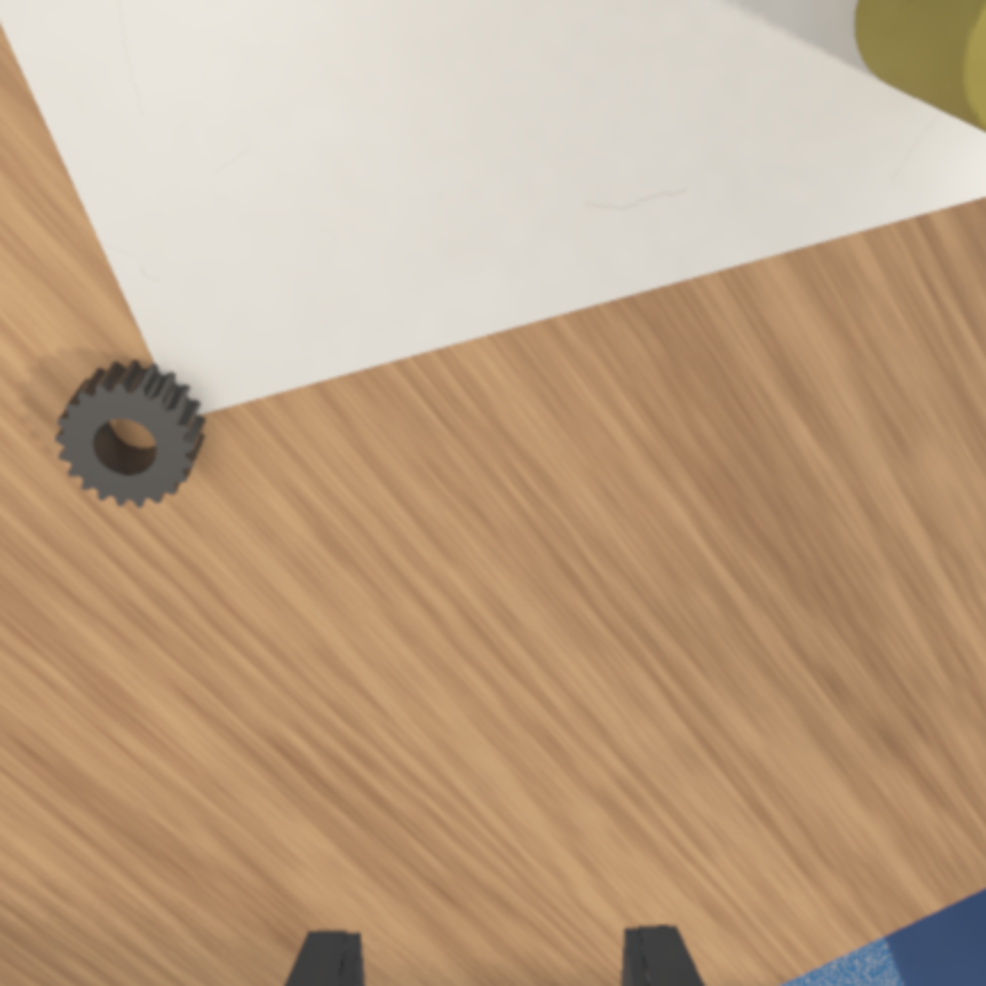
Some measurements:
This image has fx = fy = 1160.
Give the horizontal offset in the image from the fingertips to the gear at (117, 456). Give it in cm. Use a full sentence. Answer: Lining my fingers up with the gear at (117, 456) takes a sideways move of 8.9 cm to the left.
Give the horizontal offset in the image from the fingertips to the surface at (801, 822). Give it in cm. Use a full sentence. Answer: Lining my fingers up with the surface at (801, 822) takes a sideways move of 9.8 cm to the right.
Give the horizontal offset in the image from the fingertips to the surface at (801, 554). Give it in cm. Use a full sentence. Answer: Lining my fingers up with the surface at (801, 554) takes a sideways move of 8.5 cm to the right.
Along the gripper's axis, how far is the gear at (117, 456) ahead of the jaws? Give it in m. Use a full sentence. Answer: The gripper's remaining advance to be level with the gear at (117, 456) is 0.167 m.
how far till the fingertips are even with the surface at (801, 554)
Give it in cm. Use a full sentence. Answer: Only counting the approach direction, the surface at (801, 554) is forward of the fingertip plane by 18.1 cm.
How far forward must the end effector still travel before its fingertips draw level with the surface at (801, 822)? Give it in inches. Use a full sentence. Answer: Ignoring sideways offset, the surface at (801, 822) is ahead of the fingertips along the approach axis by 7.4 in.
